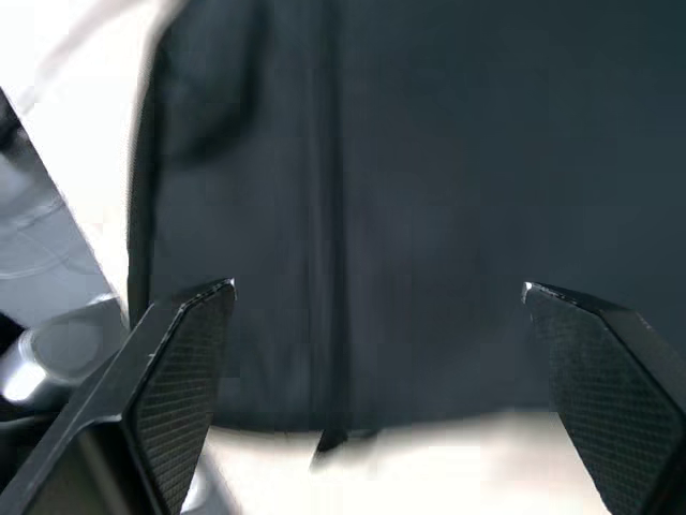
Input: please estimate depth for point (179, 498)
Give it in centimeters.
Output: 6.9 cm
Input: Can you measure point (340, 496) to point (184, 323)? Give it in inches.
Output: 6.2 in
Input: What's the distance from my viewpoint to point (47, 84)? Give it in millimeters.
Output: 321 mm
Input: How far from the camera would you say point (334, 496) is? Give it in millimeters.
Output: 192 mm
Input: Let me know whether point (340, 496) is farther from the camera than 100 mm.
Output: yes
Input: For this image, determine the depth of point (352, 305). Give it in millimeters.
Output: 190 mm
